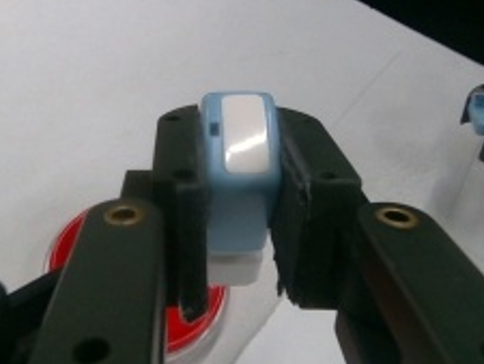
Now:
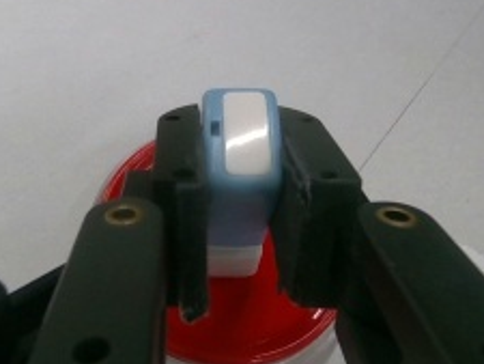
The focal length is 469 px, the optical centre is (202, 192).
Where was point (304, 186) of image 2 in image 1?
on the gripper
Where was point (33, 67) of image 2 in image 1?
[6, 150]
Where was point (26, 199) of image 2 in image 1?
out of view
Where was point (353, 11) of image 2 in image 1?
hidden
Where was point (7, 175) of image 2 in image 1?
out of view
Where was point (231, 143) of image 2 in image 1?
moved
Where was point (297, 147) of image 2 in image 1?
on the gripper
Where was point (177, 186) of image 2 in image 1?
on the gripper
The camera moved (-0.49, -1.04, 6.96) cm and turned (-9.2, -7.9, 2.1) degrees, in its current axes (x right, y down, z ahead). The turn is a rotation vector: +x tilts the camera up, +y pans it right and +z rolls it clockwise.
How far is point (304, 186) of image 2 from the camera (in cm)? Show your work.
In image 1: it moves with the camera, so can't triangulate
Depth by eye ~ 8.1 cm
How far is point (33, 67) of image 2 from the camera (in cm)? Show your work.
In image 1: (6, 150)
Lens distortion: small
With the camera's turn undone = (6, 150) rotated by (9.2, 7.9, -2.1) degrees = (72, 82)
Parallax in x = 72 - 33 = 39 px
Pixels from centre = 72 - 202 = -130 px
Depth = (focal length * move right - pixels from centre * move ahead) / parallax = (469 * (-0.49) - (-130) * 6.96) / 39 = (-229.81 - (-904.8)) / 39 = 674.99 / 39 = 17.3 cm
